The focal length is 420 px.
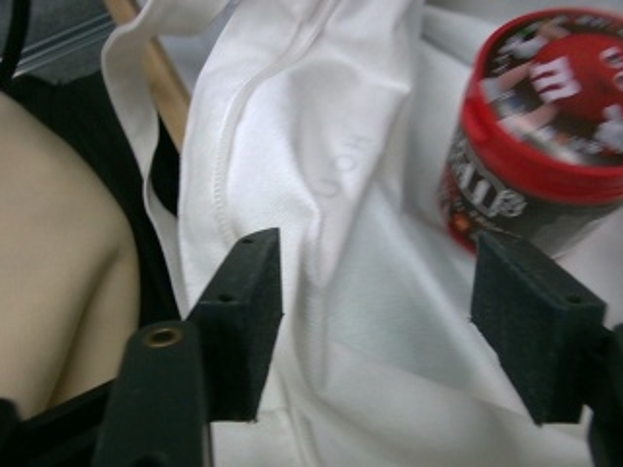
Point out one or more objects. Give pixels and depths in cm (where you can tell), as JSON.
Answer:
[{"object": "cloth", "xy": [339, 213]}, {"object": "container", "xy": [569, 125], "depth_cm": 10.9}]

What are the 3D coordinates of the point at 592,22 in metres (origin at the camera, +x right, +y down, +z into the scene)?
(0.087, -0.066, 0.124)

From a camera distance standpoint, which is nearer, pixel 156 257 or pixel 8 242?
pixel 8 242

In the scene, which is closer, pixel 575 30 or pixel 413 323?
pixel 575 30

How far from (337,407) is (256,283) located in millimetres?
94

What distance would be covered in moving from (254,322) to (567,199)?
3.78 inches

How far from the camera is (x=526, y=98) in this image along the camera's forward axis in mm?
115

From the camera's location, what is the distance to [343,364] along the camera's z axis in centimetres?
15.7

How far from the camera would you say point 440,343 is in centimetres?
15.4

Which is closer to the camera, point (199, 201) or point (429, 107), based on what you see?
point (199, 201)

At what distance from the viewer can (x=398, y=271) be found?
0.166 m

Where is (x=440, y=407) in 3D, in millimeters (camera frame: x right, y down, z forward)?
(46, 62, 147)

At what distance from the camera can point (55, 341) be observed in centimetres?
21.7

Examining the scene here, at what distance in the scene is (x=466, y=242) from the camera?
169 millimetres

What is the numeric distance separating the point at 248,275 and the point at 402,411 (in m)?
0.097

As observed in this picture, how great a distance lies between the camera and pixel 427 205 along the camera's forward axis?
7.28 inches

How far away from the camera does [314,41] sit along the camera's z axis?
17.6cm

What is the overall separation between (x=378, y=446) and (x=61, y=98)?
388 mm
